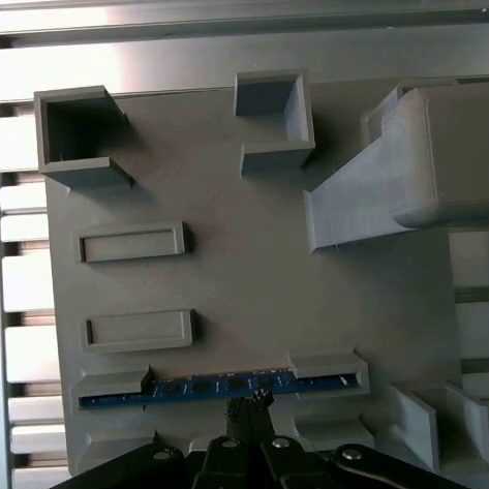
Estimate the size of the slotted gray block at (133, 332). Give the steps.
Real span ≈ 5.6 cm
Edges: (83, 336), (191, 328)
Span in pixels = √((191 - 83)² + (336 - 328)²) = 108 px
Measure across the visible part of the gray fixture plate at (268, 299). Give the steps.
Real span ≈ 21.7 cm
Edges: (53, 276), (448, 249)
Span in pixels = √((448 - 53)² + (276 - 249)²) = 396 px
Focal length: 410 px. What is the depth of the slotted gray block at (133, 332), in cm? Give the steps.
Distance from the camera = focal length × real span / span in pixels = 410 × 5.6 / 108 = 21.3 cm
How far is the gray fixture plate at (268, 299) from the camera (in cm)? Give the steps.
Distance from the camera = focal length × real span / span in pixels = 410 × 21.7 / 396 = 22.5 cm
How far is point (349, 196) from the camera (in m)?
0.150
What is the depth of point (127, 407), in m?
0.221
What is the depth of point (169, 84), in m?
0.231
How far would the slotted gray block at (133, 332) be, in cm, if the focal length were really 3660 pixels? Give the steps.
Distance from the camera = focal length × real span / span in pixels = 3660 × 5.6 / 108 = 189.8 cm
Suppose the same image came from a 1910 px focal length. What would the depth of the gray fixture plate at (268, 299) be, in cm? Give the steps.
Distance from the camera = focal length × real span / span in pixels = 1910 × 21.7 / 396 = 104.7 cm
